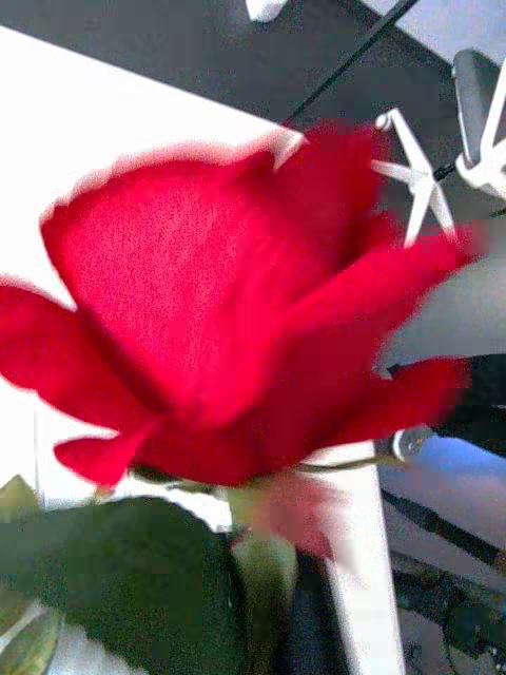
How far is pixel <299, 81> from me, looking through this camera? -> Approx. 5.3 feet.
What's the depth of pixel <213, 22> in this frame? -> Approx. 4.7 feet.
Range to pixel <246, 55>? -> Approx. 4.9 feet.
Pick the nearer of pixel <459, 33> and pixel <218, 41>. -> Pixel <218, 41>.
What is the distance between pixel <378, 74> and pixel <246, 55>, measured point to point? -> Approx. 2.6 feet.
Please determine how far apart pixel <248, 18> and pixel <213, 22> are. -> Approx. 0.6 feet.
Give me the depth of pixel <248, 18>. -> Approx. 5.0 feet.
